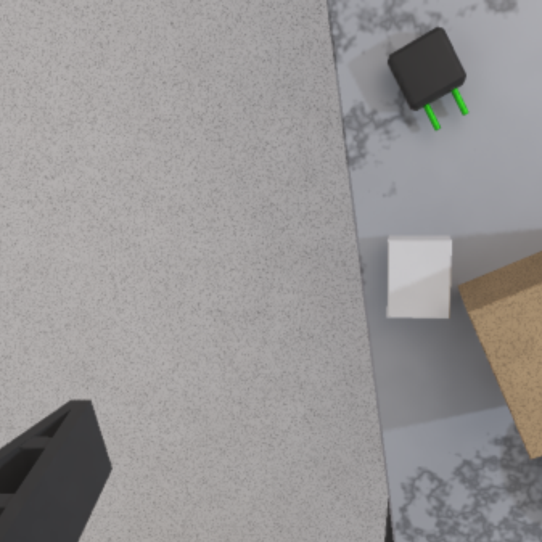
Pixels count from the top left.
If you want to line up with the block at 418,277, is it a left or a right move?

right

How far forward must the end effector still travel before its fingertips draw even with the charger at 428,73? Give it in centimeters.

28.4 centimetres

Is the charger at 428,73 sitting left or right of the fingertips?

right

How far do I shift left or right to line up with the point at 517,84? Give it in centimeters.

right: 9.4 centimetres

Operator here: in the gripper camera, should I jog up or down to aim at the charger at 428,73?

up

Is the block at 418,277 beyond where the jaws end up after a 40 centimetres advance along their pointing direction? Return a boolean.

false

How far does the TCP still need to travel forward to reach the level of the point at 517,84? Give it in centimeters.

29.8 centimetres

